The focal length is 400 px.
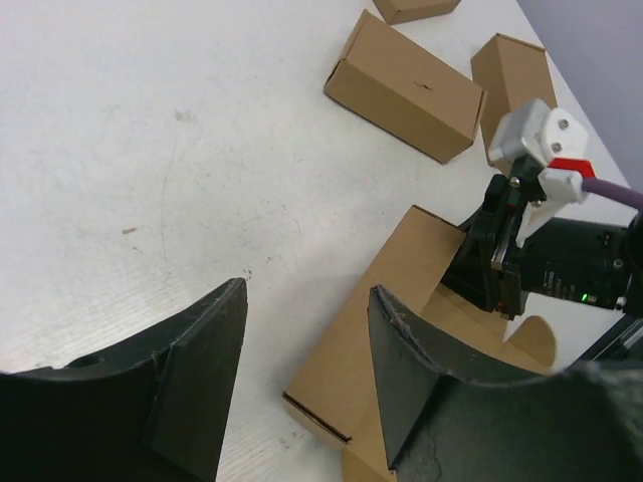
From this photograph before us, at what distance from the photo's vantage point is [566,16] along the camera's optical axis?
2.218 ft

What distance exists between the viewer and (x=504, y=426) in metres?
0.05

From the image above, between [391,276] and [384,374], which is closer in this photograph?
[384,374]

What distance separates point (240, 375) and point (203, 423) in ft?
0.84

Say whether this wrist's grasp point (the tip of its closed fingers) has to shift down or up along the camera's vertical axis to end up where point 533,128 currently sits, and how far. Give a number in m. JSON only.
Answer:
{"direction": "up", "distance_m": 0.080}

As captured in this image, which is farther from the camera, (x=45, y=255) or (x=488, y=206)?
(x=45, y=255)

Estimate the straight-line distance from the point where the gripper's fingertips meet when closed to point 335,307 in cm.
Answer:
24.9

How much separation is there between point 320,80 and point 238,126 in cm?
12.5

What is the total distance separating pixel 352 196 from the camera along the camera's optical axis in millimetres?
437

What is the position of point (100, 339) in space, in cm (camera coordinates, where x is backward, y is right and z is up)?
(-31.4, -17.5, -7.6)

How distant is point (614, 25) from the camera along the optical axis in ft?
2.06

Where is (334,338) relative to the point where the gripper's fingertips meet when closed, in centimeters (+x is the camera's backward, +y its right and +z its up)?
(-11.7, 1.5, -4.6)

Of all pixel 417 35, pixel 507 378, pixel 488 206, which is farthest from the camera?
pixel 417 35

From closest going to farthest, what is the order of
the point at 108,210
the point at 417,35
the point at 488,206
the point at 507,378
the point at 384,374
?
the point at 507,378 < the point at 384,374 < the point at 488,206 < the point at 108,210 < the point at 417,35

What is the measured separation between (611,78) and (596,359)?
475 millimetres

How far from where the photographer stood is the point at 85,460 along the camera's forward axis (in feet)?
0.18

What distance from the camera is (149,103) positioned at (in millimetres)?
384

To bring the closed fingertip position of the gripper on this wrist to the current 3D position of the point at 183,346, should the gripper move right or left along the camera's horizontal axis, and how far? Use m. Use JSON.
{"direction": "left", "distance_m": 0.024}

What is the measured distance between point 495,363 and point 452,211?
43.2 centimetres

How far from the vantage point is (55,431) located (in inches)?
1.96

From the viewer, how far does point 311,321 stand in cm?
38.1

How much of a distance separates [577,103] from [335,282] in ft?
1.83

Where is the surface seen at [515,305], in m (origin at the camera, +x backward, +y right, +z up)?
(-0.288, 0.144, -0.044)

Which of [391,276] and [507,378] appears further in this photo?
[391,276]

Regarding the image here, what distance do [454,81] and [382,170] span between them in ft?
0.46

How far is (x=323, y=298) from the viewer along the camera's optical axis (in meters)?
0.39

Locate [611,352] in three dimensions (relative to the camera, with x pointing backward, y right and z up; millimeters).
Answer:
(-505, 378, -139)
